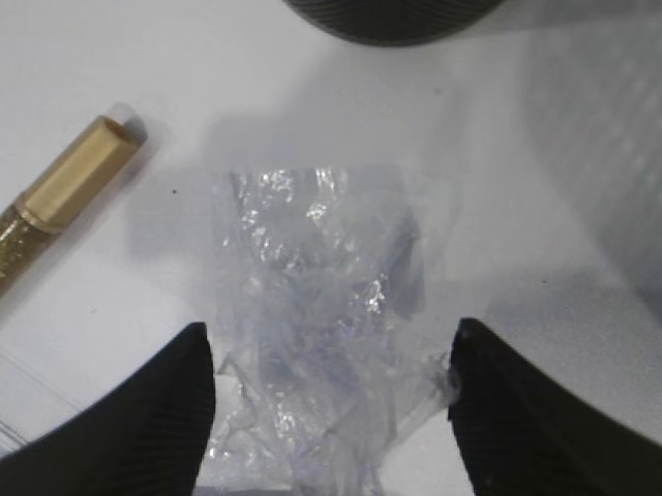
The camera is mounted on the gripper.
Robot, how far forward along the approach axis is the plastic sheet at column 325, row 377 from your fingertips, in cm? It's 1.3 cm.
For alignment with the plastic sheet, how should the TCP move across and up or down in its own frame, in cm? Go 0.1 cm left and 2.4 cm down.
